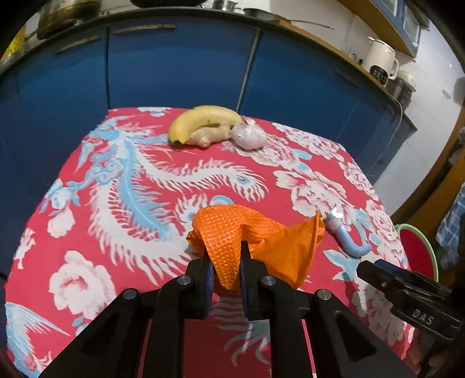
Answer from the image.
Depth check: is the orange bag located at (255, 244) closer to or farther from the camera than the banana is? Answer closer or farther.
closer
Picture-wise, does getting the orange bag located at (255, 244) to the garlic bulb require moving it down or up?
up
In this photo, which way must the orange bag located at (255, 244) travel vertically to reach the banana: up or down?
up
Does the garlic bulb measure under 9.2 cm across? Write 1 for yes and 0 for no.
1
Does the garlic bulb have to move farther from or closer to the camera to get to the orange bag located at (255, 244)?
closer
